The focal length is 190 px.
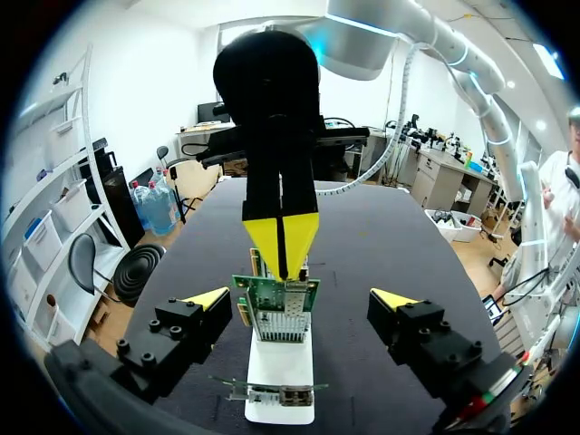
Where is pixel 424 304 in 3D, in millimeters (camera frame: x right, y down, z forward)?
(59, 39, 70)

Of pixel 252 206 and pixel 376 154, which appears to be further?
pixel 376 154

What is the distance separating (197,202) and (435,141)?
2.658 metres

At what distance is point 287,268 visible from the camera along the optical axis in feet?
0.363

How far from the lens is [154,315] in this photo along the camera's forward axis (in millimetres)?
214

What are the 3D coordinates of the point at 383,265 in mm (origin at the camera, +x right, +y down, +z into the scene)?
(168, 86, 344)

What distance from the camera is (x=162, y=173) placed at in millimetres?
1558

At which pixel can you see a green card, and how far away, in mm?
(276, 299), 148 mm

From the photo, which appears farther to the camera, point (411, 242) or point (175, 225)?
point (175, 225)

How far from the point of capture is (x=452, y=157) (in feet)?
6.178

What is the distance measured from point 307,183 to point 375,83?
10.158 feet

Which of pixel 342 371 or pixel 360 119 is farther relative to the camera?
pixel 360 119

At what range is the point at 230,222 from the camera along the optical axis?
0.430m

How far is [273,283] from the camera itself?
0.449 ft

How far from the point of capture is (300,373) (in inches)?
6.88

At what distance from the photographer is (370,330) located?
235 millimetres

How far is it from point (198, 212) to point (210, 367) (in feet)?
1.268

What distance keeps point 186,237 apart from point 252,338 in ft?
0.918
